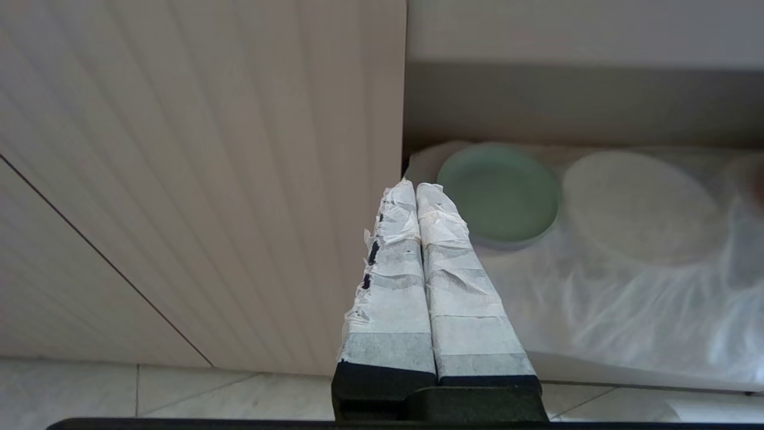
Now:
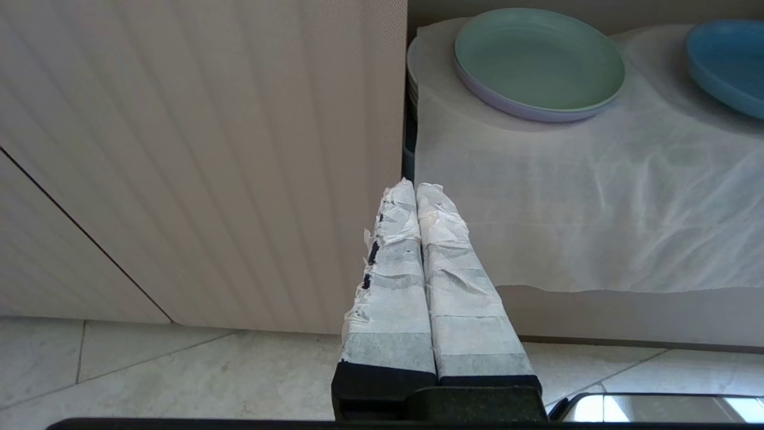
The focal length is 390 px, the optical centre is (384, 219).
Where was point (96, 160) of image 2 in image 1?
[182, 279]
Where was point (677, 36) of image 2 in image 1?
[607, 162]
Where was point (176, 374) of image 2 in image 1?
[216, 408]
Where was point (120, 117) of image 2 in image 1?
[206, 260]
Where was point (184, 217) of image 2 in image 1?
[239, 308]
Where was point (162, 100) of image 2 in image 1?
[236, 254]
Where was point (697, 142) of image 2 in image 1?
[606, 262]
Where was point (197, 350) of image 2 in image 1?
[232, 388]
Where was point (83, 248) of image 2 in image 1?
[156, 323]
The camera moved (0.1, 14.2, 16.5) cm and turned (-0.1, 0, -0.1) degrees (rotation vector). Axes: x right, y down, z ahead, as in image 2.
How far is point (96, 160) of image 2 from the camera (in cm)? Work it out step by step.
Same point in image 1: (182, 279)
Lens distortion: small
With the camera's turn undone = (182, 279) rotated by (0.1, 0, 0.1) degrees = (182, 278)
Parallax in y = 278 - 160 = 118 px
Pixels from centre = 278 - 219 = 59 px
Depth = (focal length * move down - pixels from centre * move ahead) / parallax = (390 * 14.2 - 59 * 16.5) / 118 = (5538 - 973.5) / 118 = 4564.5 / 118 = 38.7 cm
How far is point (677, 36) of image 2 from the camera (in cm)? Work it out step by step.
Same point in image 1: (607, 162)
Lens distortion: small
With the camera's turn undone = (607, 162) rotated by (0.1, 0, 0.1) degrees = (607, 162)
Parallax in y = 162 - 36 = 126 px
Pixels from centre = 162 - 219 = -57 px
Depth = (focal length * move down - pixels from centre * move ahead) / parallax = (390 * 14.2 - (-57) * 16.5) / 126 = (5538 - (-940.5)) / 126 = 6478.5 / 126 = 51.4 cm
